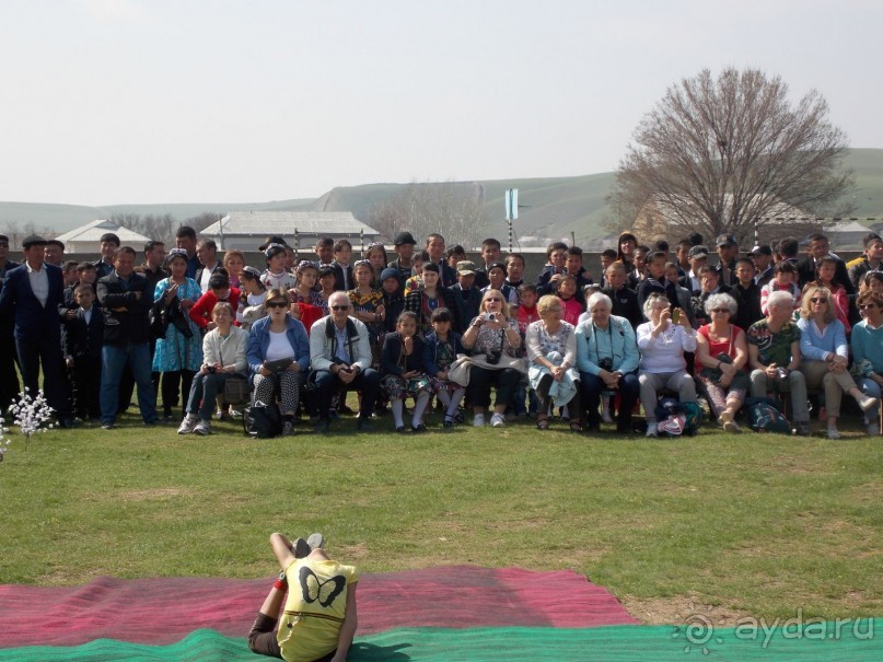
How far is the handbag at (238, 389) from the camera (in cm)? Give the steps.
Opposite edges: (237, 373), (237, 405)
True span ≈ 31.5 cm
Apparent span = 405 - 373 = 32 px
Focal length ≈ 1060 px
Depth = focal length × true span / apparent span = 1060 × 31.5 / 32 = 1043.4 cm
